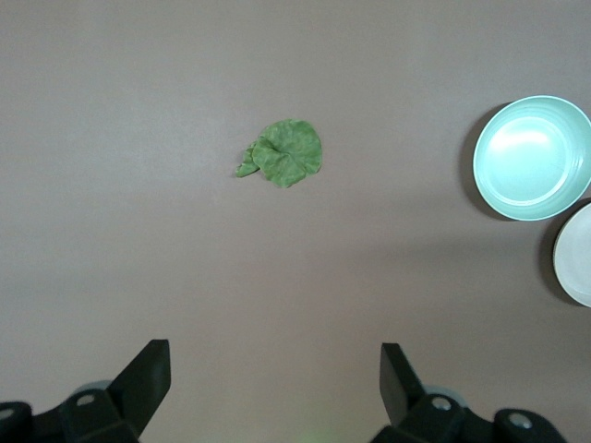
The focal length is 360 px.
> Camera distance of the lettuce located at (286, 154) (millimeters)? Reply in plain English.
Looking through the camera, the lettuce located at (286, 154) is about 591 millimeters away.
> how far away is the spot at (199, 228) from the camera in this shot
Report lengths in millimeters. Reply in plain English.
The scene depth at the spot at (199, 228) is 621 millimeters.
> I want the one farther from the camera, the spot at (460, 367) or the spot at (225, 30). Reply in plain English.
Depth comparison of the spot at (460, 367) and the spot at (225, 30): the farther is the spot at (460, 367).
